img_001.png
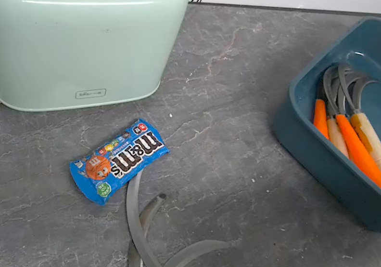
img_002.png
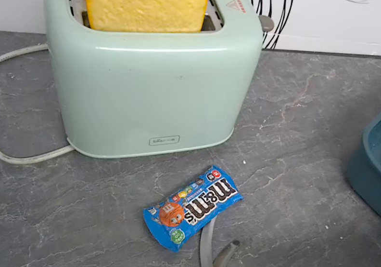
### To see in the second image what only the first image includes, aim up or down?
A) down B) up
A

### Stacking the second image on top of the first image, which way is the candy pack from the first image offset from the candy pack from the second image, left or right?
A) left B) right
A

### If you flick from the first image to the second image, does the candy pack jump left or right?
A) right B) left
A

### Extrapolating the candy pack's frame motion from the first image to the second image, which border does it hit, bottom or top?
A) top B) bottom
B

